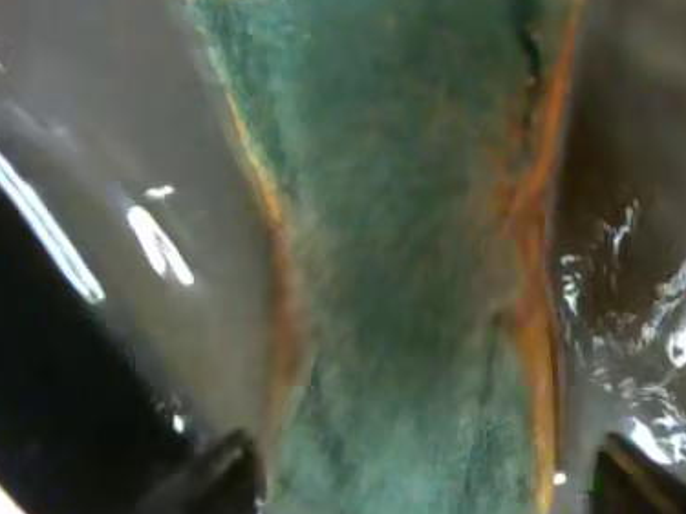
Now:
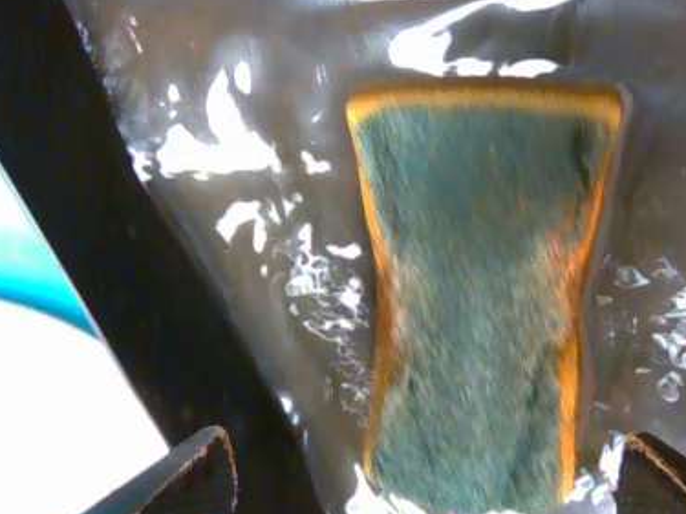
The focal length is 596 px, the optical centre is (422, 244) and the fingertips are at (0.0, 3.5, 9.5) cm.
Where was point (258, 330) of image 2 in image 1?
[124, 322]
